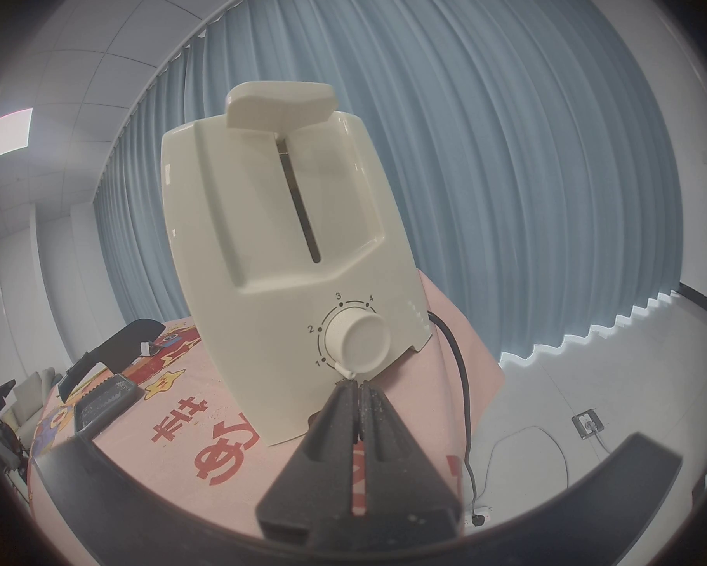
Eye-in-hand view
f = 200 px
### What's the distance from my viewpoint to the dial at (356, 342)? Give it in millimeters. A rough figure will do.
The dial at (356, 342) sits 85 millimetres from the camera.

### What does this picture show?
A gripper is in front of a cream-coloured toaster on a table with a pink patterned cloth, with a blue curtain behind it.

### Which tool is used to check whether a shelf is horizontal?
A spirit level

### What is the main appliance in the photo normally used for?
Toasting bread

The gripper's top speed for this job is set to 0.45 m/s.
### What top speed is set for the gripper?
The top speed is set to 0.45 m/s.

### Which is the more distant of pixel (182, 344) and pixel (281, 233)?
Comparing how far pixel (182, 344) and pixel (281, 233) are from the camera, the farther is pixel (182, 344).

